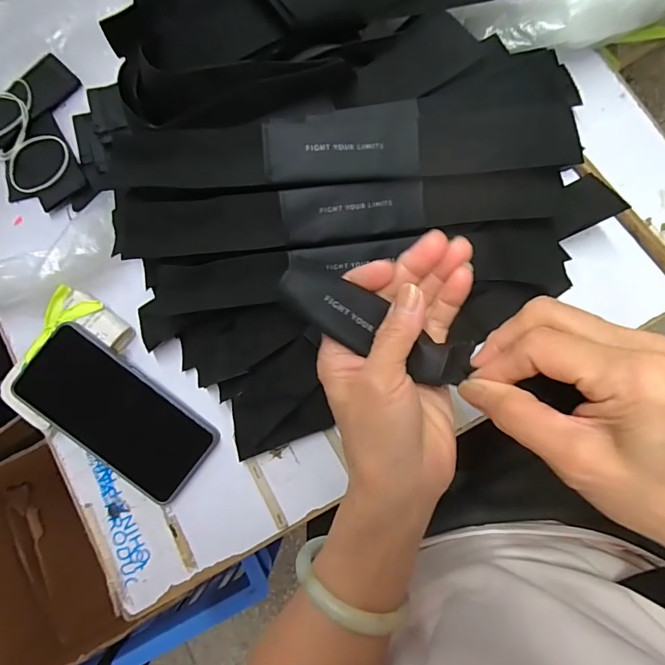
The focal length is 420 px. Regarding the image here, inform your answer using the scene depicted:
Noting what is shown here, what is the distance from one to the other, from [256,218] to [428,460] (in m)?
0.19

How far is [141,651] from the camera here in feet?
2.08

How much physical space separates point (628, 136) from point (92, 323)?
0.50 metres

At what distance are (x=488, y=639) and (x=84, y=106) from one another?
21.23 inches

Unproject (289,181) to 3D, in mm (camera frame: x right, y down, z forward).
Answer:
(-29, -101, 274)

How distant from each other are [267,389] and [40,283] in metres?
0.21

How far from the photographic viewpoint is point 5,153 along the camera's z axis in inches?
15.89

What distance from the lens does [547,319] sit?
7.44 inches

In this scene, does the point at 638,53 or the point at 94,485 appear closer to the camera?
the point at 94,485

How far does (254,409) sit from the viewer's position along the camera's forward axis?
1.141ft

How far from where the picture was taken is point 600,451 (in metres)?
0.17

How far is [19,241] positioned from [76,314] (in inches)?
4.45

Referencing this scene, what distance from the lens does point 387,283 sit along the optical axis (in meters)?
0.24

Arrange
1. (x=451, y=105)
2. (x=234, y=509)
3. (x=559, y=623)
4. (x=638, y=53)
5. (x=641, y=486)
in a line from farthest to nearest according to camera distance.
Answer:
(x=638, y=53), (x=234, y=509), (x=451, y=105), (x=559, y=623), (x=641, y=486)

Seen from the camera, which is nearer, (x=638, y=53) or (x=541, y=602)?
(x=541, y=602)

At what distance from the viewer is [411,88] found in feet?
0.97

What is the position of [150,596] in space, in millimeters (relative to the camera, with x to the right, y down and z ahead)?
(-155, 224, 362)

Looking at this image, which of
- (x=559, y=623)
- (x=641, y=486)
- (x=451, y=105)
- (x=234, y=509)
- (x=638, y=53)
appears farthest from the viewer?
(x=638, y=53)

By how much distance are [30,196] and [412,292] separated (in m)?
0.40

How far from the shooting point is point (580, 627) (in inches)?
9.74

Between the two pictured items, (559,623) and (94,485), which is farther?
(94,485)

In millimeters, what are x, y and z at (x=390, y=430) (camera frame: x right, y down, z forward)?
(27, 46, 201)

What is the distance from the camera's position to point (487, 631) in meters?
0.25
